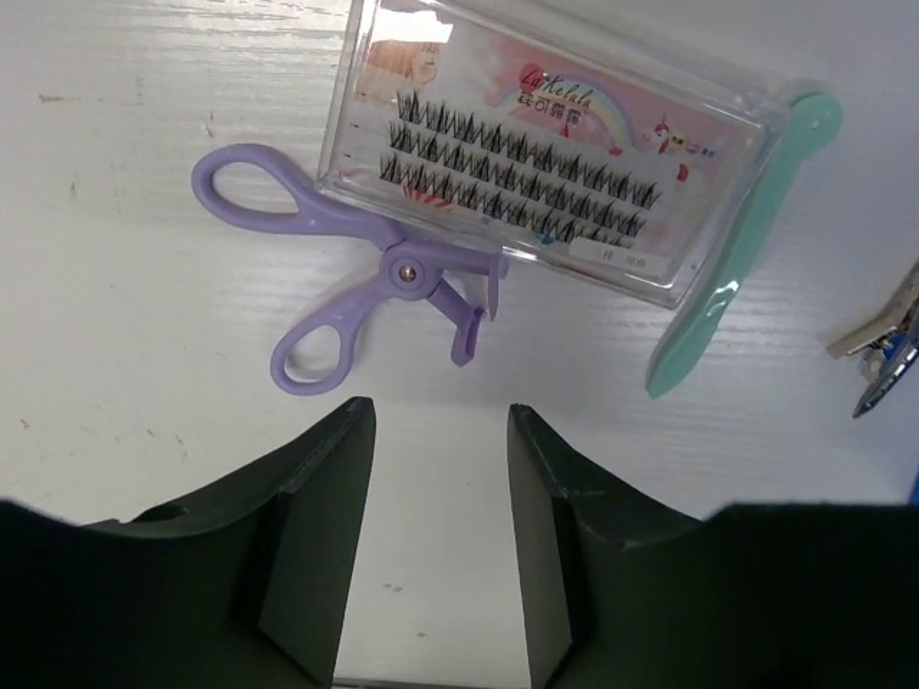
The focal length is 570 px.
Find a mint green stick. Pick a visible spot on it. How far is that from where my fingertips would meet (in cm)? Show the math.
Where the fingertips would meet: pixel (436, 413), depth ≈ 14.9 cm
Mint green stick: pixel (814, 125), depth ≈ 15.7 cm
Ahead = object depth - fingertip depth = 15.7 - 14.9 = 0.8 cm
Right of the fingertips ≈ 10.6 cm
Down from the fingertips ≈ -8.0 cm
Total distance = √(ahead² + right² + down²) = √(0.8² + 10.6² + (-8.0)²) = 13.3 cm
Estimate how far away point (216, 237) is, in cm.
18.2
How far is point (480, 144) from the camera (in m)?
0.162
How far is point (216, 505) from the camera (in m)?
0.078
